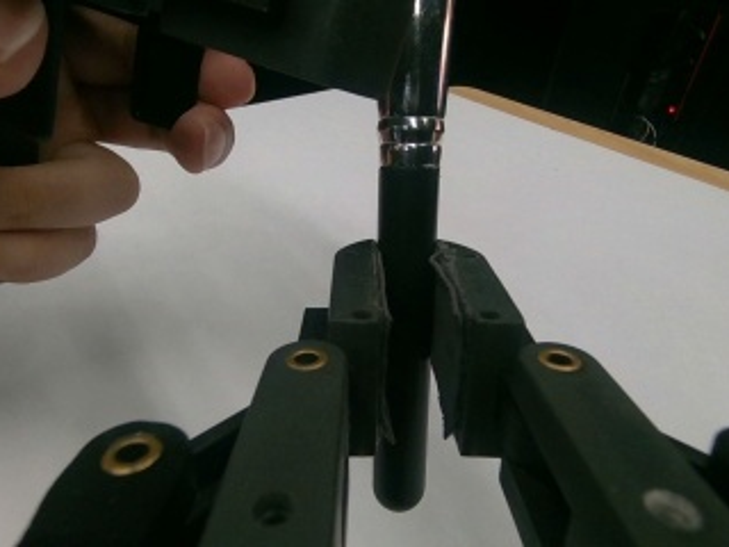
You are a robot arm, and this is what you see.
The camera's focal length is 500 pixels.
As the crow flies, the makeup brush at (408, 283) to pixel (721, 44) is 192 centimeters.
The estimated distance from pixel (33, 197) to pixel (654, 117) is 199 centimeters.
Weighing pixel (529, 137) against pixel (292, 185) for camera distance, the nearer is pixel (292, 185).
Measured from the camera, the farther of the makeup brush at (408, 283) and pixel (721, 44) is pixel (721, 44).
The range from the camera to pixel (183, 267) is 25 centimeters.
Measured from the camera, pixel (33, 197) is 13 centimeters away.
The distance from the camera to pixel (468, 30) comes out to 136 centimeters.
The Euclidean distance from pixel (292, 185) to pixel (468, 30) measures 125 centimeters.
